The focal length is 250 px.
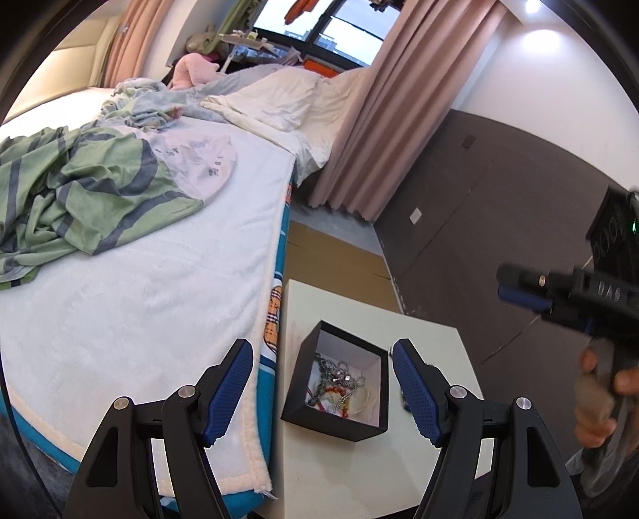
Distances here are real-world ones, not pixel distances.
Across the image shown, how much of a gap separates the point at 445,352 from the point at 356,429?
0.333 m

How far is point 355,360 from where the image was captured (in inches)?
12.83

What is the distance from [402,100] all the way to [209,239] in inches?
59.87

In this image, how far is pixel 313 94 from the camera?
50.49 inches

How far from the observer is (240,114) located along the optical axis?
0.962 metres

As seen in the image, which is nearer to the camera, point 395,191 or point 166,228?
point 166,228

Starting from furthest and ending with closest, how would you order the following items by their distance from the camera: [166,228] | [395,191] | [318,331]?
[395,191]
[166,228]
[318,331]

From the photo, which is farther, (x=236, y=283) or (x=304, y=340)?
(x=236, y=283)

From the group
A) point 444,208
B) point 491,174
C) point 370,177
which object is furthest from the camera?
point 370,177

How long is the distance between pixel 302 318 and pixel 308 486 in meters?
0.236

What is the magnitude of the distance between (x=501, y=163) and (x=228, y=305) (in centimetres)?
130.7

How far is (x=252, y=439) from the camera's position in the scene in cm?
20.5

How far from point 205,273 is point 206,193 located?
217 mm

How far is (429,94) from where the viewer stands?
3.808 ft

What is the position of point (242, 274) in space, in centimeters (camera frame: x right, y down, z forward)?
(-11.9, -0.5, 36.2)

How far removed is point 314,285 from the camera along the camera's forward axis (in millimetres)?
1149

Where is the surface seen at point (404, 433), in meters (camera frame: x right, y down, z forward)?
(0.121, 0.224, 0.287)

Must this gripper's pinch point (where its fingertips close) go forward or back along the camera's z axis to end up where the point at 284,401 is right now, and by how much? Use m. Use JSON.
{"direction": "forward", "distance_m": 0.124}

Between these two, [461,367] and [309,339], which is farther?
[461,367]

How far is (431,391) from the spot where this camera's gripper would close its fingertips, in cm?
6.9

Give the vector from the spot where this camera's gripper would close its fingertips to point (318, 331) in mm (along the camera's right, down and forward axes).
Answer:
(-3, 28, 149)

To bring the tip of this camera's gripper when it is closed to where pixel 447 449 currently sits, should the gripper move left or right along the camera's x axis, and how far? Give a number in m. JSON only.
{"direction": "right", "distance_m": 0.035}

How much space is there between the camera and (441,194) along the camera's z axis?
1279mm

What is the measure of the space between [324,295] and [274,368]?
0.558 ft

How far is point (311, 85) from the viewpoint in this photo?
1.279 metres

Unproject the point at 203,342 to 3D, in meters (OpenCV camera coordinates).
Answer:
(-0.136, 0.075, 0.255)

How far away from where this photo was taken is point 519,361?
0.606m
